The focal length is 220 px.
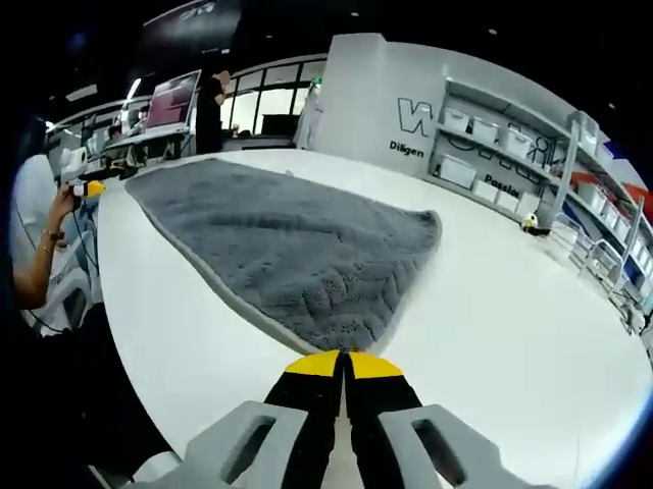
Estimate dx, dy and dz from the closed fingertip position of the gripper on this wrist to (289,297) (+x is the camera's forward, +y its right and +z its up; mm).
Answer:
(22, -48, 24)

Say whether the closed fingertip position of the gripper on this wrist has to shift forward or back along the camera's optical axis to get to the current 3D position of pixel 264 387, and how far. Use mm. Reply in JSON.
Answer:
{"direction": "back", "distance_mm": 34}

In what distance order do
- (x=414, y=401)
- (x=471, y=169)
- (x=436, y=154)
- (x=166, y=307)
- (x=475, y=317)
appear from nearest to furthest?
(x=414, y=401) → (x=166, y=307) → (x=475, y=317) → (x=471, y=169) → (x=436, y=154)

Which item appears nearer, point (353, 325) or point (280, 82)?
point (353, 325)

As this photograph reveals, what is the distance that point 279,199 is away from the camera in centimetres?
32.1

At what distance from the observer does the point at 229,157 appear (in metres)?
0.694

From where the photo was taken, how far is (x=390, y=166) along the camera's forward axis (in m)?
2.645

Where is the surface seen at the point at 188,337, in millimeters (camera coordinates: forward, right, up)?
(104, -96, -53)

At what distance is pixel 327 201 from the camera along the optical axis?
1.147 feet

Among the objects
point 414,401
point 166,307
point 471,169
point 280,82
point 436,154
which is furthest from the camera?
point 280,82

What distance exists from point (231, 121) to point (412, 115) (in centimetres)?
452.7

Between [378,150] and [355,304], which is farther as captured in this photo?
[378,150]

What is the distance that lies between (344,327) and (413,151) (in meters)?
2.820

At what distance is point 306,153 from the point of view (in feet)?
3.537

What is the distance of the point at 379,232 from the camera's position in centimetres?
27.4

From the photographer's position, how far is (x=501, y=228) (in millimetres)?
546

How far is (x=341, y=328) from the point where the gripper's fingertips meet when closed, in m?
0.015

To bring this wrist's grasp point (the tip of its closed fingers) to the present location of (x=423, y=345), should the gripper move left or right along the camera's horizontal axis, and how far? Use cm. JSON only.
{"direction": "right", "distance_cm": 4.9}

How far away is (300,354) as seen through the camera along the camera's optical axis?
11.8 centimetres

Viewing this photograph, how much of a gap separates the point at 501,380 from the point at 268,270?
0.210 metres

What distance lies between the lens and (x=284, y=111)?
11.717 ft

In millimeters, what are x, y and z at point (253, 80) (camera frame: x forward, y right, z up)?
(3514, -2024, 4076)

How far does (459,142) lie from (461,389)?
2.811m

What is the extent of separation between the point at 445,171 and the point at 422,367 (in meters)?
2.374

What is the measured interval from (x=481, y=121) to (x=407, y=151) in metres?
1.092

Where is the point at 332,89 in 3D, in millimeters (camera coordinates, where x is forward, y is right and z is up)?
(2362, -110, 2315)

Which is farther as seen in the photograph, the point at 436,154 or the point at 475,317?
the point at 436,154
